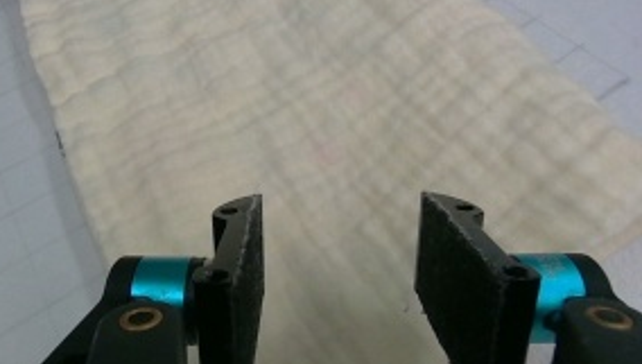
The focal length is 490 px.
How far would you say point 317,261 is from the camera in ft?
0.45

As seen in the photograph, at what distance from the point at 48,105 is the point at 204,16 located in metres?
0.07

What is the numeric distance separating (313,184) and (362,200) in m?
0.02

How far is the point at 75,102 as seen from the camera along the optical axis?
0.597 feet

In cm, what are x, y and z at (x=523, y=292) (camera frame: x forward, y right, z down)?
(6.8, 2.8, 1.5)

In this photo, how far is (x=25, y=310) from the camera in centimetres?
13.4

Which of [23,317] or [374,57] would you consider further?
[374,57]

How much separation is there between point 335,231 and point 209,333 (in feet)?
0.25

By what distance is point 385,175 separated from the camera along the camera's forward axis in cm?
15.2

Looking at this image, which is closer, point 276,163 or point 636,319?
point 636,319

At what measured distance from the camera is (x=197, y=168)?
0.16 m

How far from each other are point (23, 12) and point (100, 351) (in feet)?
0.71

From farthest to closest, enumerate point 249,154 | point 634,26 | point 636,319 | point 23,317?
point 634,26 → point 249,154 → point 23,317 → point 636,319

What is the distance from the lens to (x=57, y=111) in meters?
0.18

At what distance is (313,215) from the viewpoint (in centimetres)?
14.6

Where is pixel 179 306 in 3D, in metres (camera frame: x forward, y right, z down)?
(0.072, -0.021, 0.019)

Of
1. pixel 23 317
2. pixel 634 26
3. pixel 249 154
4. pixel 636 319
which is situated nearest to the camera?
pixel 636 319

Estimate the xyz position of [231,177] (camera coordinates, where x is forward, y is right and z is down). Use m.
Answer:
(0.156, -0.029, -0.001)

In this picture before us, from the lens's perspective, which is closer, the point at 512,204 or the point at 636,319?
the point at 636,319

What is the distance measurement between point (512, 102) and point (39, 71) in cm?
17.8

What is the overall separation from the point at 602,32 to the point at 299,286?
0.459 ft

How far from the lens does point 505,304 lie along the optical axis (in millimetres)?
68

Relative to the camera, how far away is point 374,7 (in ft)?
0.65
